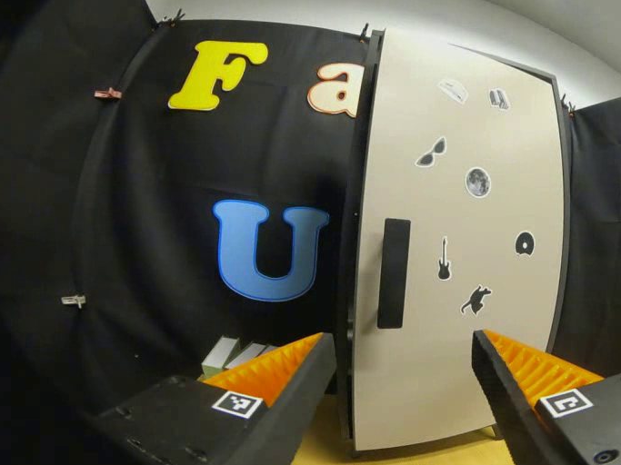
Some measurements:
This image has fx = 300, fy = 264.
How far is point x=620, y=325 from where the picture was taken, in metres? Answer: It's about 0.575 m away.
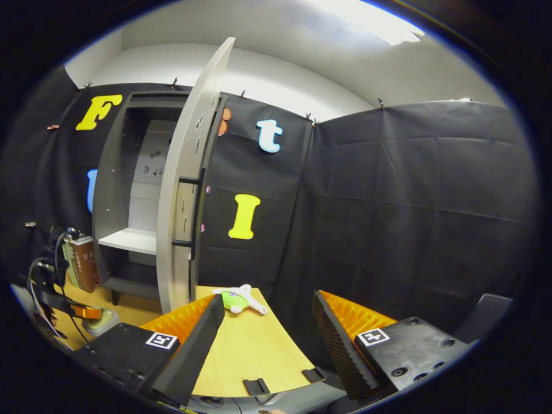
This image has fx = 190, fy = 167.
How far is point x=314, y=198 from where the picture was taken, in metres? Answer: It's about 1.048 m away.
